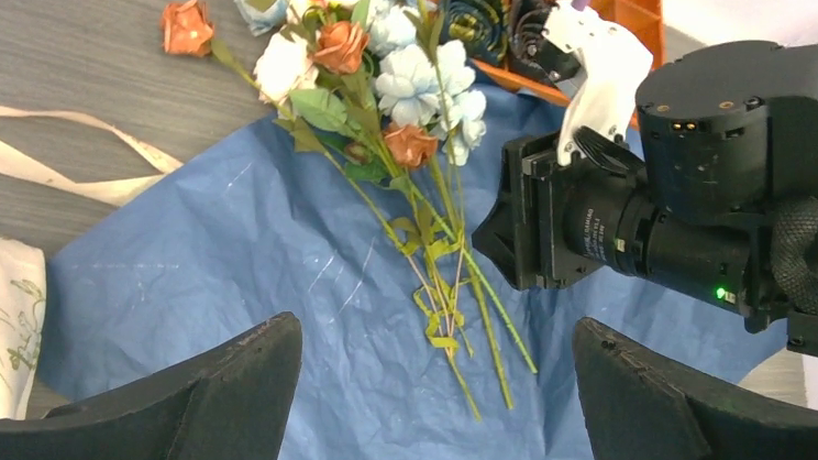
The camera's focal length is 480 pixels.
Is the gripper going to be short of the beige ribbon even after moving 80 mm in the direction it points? yes
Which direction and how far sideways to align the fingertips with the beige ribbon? 310 mm to the left
